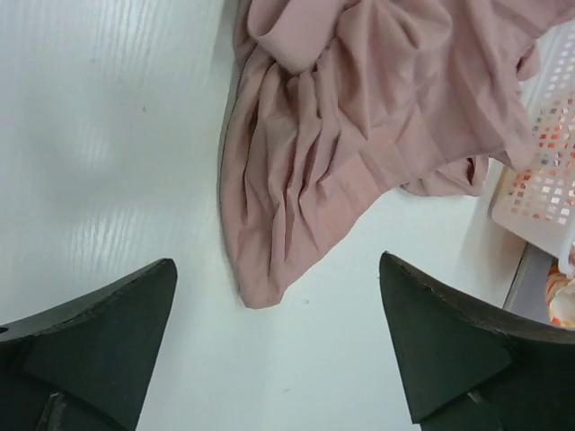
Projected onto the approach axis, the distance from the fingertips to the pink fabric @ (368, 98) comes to 12 centimeters.
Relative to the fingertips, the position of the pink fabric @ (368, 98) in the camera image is higher.
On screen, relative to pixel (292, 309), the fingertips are higher.
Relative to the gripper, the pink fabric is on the right.
